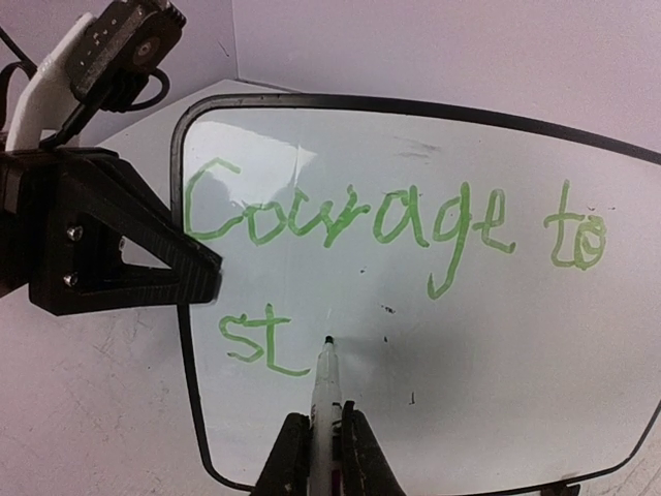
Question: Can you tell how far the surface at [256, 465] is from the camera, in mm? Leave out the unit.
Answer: 167

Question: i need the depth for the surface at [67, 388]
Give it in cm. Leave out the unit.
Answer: 23

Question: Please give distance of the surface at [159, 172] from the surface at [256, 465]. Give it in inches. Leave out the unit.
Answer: 15

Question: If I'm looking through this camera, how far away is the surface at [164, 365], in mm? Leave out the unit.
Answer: 253

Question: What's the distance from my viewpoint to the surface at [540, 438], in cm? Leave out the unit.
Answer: 15

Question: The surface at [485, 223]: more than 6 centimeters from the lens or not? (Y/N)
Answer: Y

